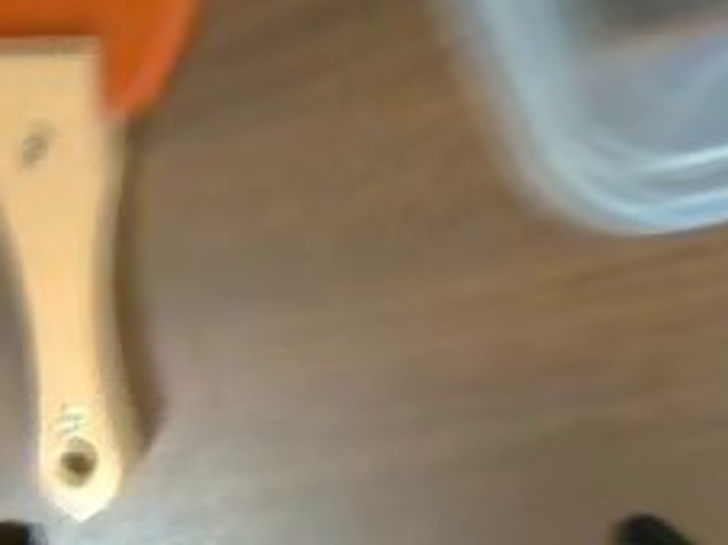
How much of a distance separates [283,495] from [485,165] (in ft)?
0.365

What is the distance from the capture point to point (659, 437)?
0.878 feet

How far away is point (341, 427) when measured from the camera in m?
0.285

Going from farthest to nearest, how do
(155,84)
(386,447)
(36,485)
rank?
1. (36,485)
2. (386,447)
3. (155,84)

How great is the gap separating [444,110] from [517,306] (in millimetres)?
53

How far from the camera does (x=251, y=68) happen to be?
257mm

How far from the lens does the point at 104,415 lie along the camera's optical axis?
28.8cm

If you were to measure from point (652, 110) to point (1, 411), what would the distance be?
200 mm

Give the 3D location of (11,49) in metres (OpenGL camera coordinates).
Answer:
(-0.089, 0.056, -0.258)

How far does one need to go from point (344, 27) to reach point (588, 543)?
0.489 feet

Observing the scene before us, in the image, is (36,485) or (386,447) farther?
(36,485)

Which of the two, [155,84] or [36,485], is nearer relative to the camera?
[155,84]

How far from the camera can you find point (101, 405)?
0.287 meters

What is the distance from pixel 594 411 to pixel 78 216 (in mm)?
142

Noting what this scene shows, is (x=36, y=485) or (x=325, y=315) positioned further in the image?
(x=36, y=485)

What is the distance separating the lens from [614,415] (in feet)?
0.880

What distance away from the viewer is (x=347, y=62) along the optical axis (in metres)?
0.252

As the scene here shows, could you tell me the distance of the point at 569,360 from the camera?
26.5 centimetres

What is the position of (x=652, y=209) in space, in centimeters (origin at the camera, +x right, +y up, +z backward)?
(6.8, 1.5, -24.9)

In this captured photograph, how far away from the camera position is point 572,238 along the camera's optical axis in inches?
10.04

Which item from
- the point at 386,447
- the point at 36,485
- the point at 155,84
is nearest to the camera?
the point at 155,84

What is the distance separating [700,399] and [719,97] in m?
0.075

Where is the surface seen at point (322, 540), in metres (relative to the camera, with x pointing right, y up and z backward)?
(-0.012, -0.075, -0.298)
